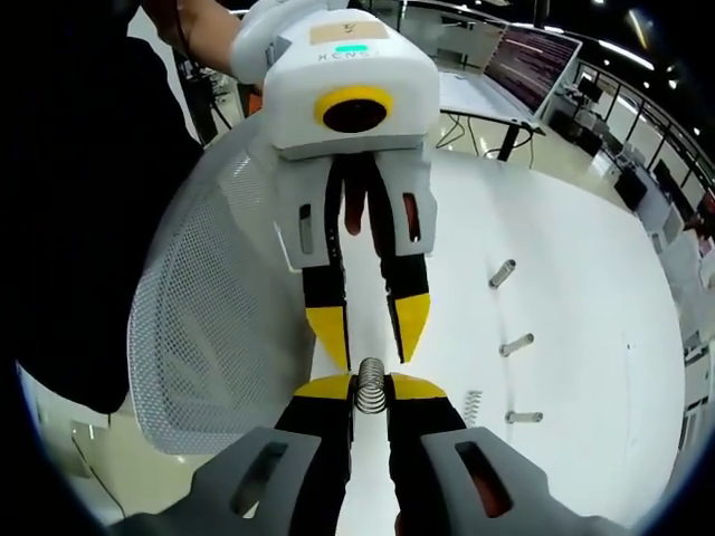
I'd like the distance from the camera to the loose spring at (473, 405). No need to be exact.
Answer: 0.22 m
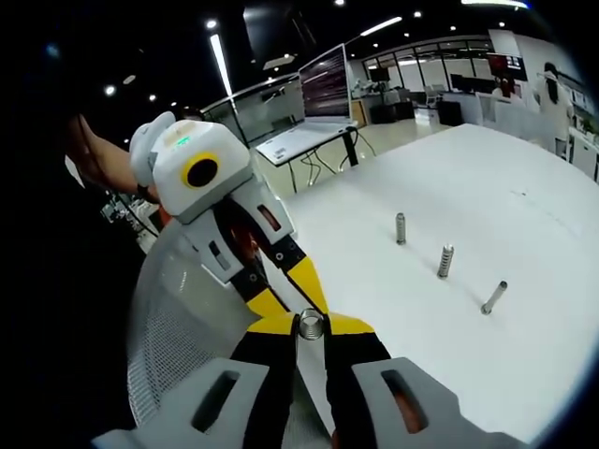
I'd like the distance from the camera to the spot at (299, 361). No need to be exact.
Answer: 0.21 m
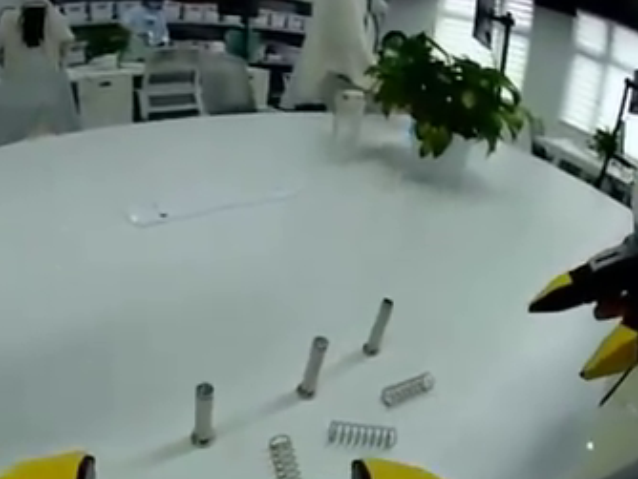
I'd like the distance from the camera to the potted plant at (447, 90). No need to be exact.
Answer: 0.80 m
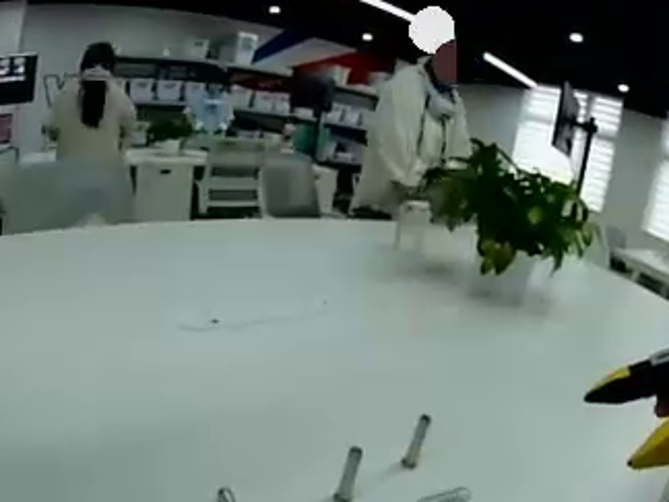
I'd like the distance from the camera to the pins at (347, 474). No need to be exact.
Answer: 0.31 m
